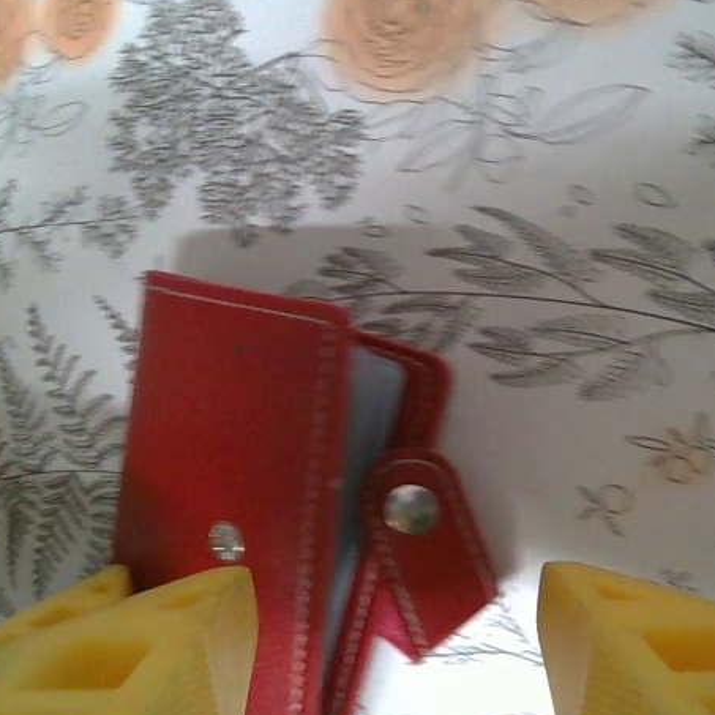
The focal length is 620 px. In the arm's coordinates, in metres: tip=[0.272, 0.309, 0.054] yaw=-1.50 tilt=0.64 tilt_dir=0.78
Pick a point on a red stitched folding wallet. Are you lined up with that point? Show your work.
Red stitched folding wallet: pixel (281, 460)
Spot straight below the gripper: (466, 542)
Gap right in the image ≈ -0.030 m
Gap up in the image ≈ 0.017 m
Image right, in the arm's axes = (cos(yaw), sin(yaw)) = (cos(-1.50), sin(-1.50)) = (0.071, -0.997)
Image up, in the arm's axes = (-sin(yaw), cos(yaw)) = (0.997, 0.071)
Move = gap right × image right + gap up × image up = -0.030 × (0.071, -0.997) + 0.017 × (0.997, 0.071) = (0.015, 0.031) m
Goal = tip + move = (0.272, 0.309) + (0.015, 0.031) = (0.287, 0.340) m
Distance to move = √(0.015² + 0.031²) = 0.034 m
Lined up (within 0.02 m)? 0.034 ≥ 0.02, so no
